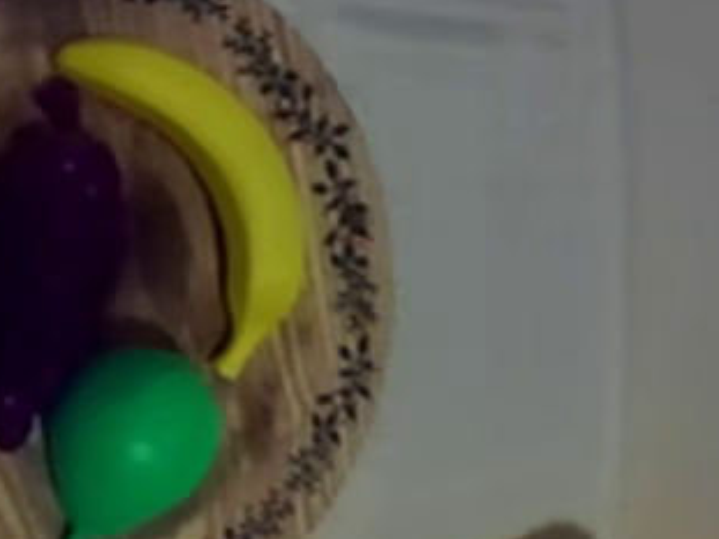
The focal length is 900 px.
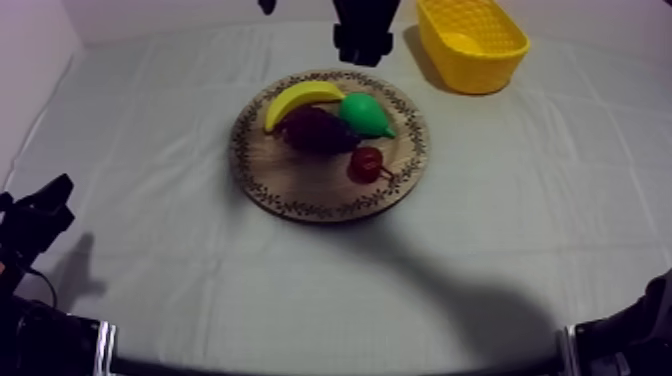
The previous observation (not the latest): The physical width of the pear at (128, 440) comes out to 6 cm.
